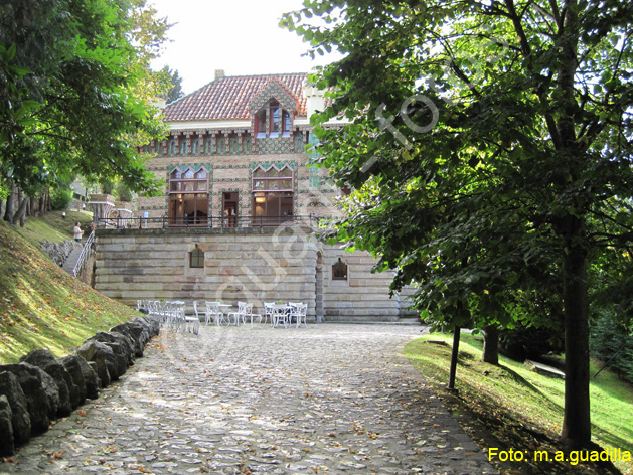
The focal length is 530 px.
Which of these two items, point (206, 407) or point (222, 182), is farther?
point (222, 182)

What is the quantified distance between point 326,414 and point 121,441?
2922mm

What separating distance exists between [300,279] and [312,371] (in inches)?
610

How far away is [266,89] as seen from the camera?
30.6 m

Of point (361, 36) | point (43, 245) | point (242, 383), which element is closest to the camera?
point (361, 36)

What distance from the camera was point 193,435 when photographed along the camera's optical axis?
6.38m

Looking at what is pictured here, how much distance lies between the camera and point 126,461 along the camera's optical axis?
5.35m

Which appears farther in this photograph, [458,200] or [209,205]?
[209,205]

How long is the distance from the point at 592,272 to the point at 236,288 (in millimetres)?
20157

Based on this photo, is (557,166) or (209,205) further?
(209,205)

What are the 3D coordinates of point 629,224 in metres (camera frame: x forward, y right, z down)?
(6.05, 3.58, -0.14)

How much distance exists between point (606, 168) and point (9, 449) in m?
6.42

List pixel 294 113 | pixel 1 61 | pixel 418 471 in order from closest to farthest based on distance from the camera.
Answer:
1. pixel 1 61
2. pixel 418 471
3. pixel 294 113

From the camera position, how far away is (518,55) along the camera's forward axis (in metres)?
7.57

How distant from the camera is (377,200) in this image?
8.97 m

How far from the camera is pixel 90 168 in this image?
1226cm

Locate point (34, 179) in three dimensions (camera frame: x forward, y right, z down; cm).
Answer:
(1187, -636, -131)

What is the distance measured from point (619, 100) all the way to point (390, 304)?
2407cm

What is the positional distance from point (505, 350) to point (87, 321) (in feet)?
50.6

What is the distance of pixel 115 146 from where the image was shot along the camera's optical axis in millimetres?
11339

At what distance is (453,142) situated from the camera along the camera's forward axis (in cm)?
570

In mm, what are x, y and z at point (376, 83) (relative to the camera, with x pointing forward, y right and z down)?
(6750, 773, -1978)

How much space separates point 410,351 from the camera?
14.8 m
